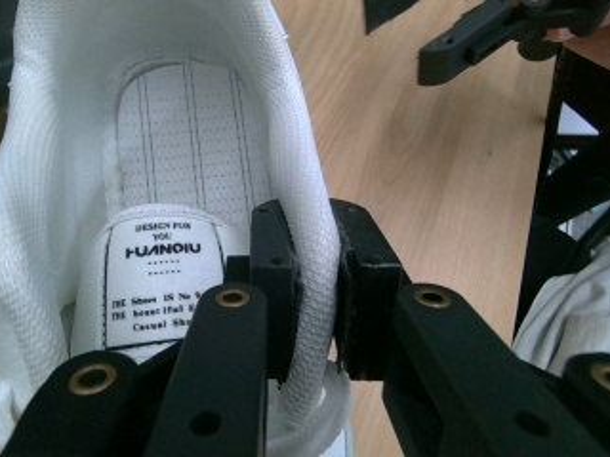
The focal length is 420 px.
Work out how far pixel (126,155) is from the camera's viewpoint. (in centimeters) It's 15.6 centimeters away.
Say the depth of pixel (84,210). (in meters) 0.131 meters or so.
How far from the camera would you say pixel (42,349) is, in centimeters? The depth is 8.5 centimeters.
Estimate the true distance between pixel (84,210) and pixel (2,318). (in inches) Estimated: 2.1 inches.
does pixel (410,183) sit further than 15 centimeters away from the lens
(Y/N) Y.
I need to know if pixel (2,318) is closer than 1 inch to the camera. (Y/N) N.
